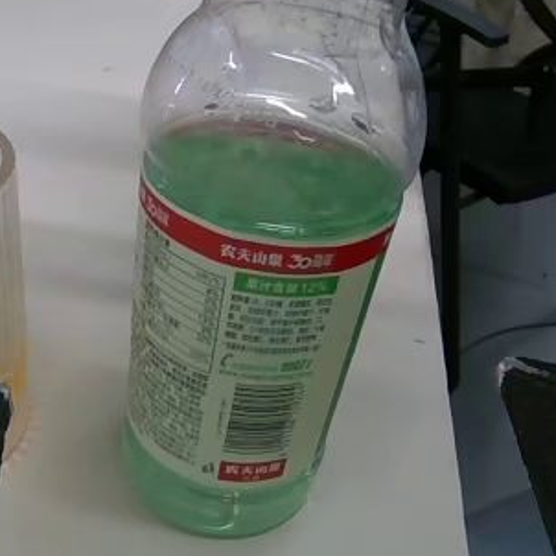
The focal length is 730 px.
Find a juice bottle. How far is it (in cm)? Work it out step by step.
Pixel: (282, 115)
Edge pixels: (141, 201), (396, 215)
Span in pixels = √((396 − 141)² + (215 − 201)²) = 255 px
True span ≈ 5.6 cm
Distance from the camera = focal length × true span / span in pixels = 730 × 5.6 / 255 = 16.0 cm
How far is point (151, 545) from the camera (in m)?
0.205
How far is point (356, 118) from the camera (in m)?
0.149
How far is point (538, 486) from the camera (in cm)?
9.3
